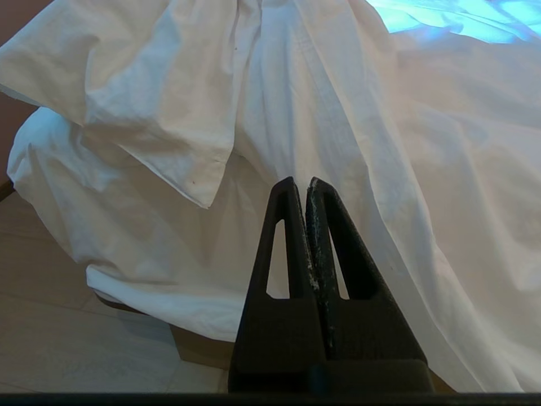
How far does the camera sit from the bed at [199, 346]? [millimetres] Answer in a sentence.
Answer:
The distance between the lens and the bed at [199, 346] is 712 mm.
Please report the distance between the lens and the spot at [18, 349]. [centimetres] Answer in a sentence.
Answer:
Looking through the camera, the spot at [18, 349] is about 82.1 cm away.
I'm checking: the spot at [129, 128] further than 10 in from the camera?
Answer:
yes
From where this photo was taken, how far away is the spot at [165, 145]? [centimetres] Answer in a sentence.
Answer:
The camera is separated from the spot at [165, 145] by 34.5 cm.
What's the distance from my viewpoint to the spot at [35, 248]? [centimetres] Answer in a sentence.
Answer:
Measured from the camera, the spot at [35, 248] is 104.6 cm away.
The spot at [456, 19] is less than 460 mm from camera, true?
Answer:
no
